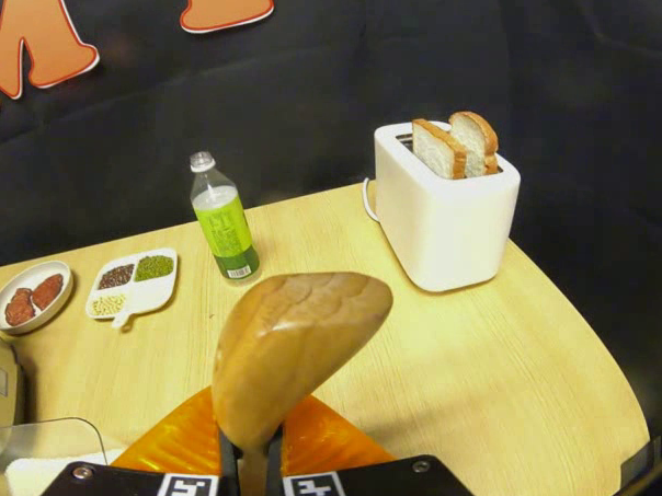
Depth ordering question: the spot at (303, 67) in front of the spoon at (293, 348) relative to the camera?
No
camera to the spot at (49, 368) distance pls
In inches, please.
13.9
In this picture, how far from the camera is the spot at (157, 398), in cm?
32.9
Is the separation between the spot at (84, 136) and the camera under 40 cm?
No
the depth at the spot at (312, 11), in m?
0.457
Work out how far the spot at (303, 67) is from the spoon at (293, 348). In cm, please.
57.9
